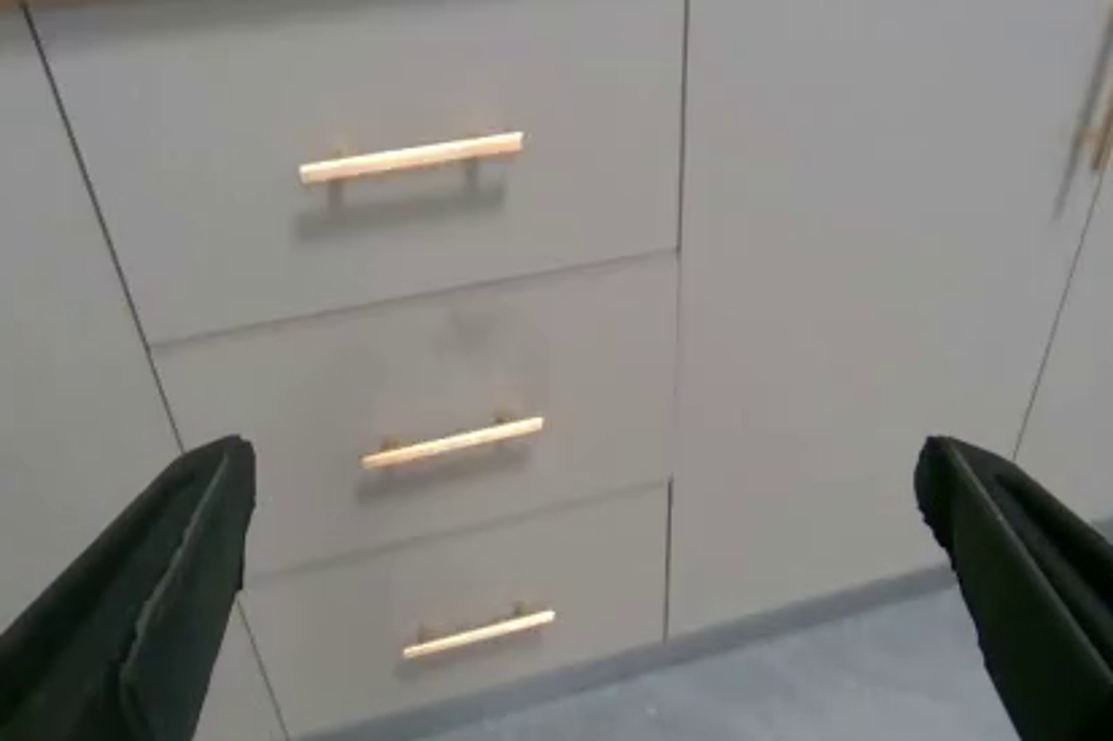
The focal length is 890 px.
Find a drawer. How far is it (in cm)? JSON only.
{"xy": [222, 90], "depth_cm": 52.2}
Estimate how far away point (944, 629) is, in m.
1.04
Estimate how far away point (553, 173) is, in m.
0.61
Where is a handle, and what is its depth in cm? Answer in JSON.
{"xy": [486, 146], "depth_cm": 57.8}
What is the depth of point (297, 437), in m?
0.66
